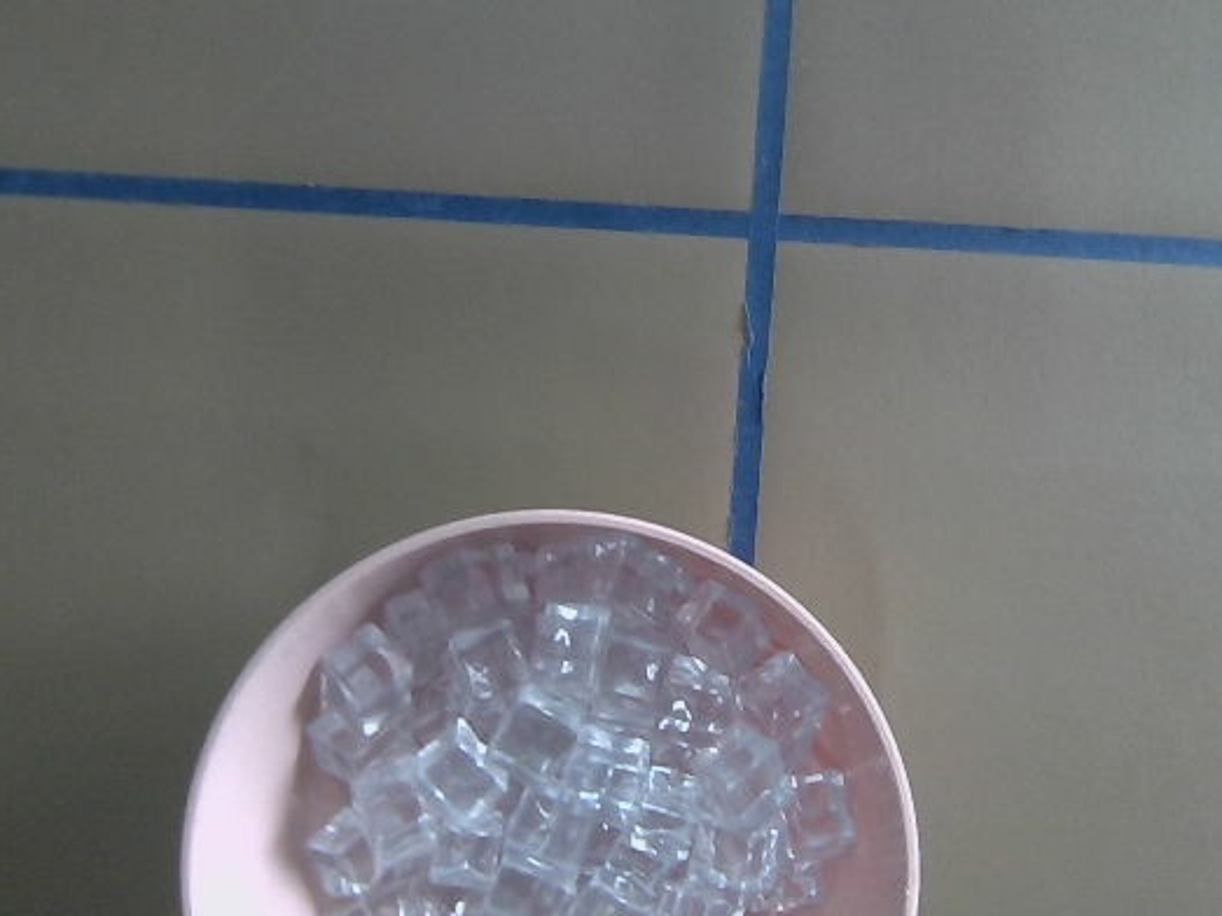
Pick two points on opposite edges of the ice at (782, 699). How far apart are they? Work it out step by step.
Real size ≈ 2.8 cm
Endpoints: (757, 669), (814, 737)
Size in pixels = √((814 − 757)² + (737 − 669)²) = 89 px
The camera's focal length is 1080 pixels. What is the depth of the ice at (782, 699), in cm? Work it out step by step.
Distance = focal length × real size / size in pixels = 1080 × 2.8 / 89 = 34.0 cm
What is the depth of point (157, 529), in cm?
39.3
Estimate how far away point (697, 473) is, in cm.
39.3
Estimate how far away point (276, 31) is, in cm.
39.1
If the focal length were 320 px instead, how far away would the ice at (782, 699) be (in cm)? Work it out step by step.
Distance = focal length × real size / size in pixels = 320 × 2.8 / 89 = 10.1 cm
